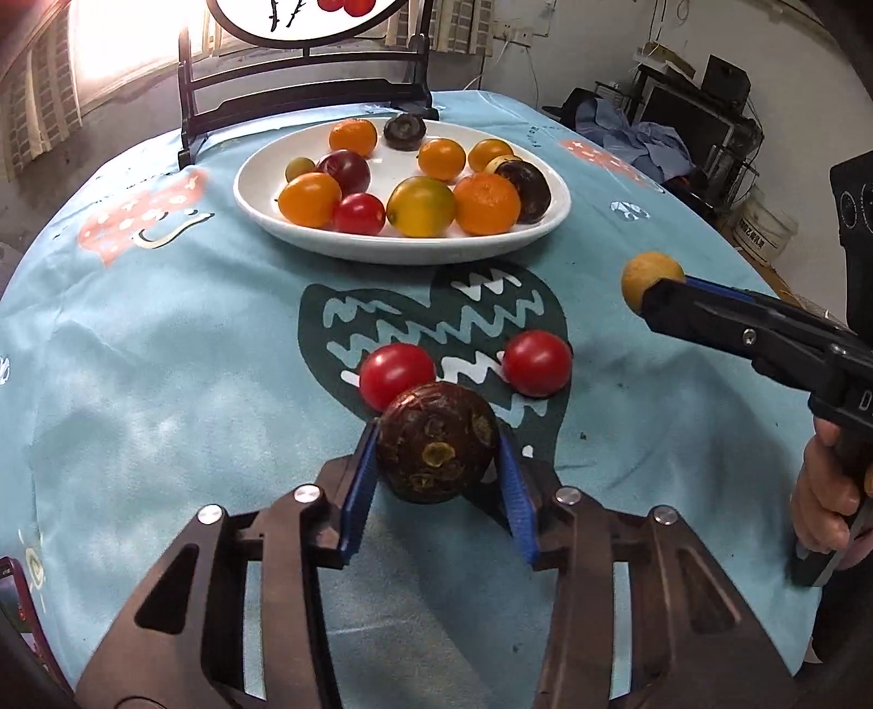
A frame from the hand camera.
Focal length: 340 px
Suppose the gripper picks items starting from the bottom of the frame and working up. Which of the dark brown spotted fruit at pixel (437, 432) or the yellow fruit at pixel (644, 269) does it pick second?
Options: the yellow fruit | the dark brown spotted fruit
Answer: the yellow fruit
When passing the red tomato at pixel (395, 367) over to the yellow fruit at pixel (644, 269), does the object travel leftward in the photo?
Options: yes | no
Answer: no
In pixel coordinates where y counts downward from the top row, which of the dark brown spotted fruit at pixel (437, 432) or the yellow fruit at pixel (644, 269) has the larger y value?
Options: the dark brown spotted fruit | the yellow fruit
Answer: the dark brown spotted fruit
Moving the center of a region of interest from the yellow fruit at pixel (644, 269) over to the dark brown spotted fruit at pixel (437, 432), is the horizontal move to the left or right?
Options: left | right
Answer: left
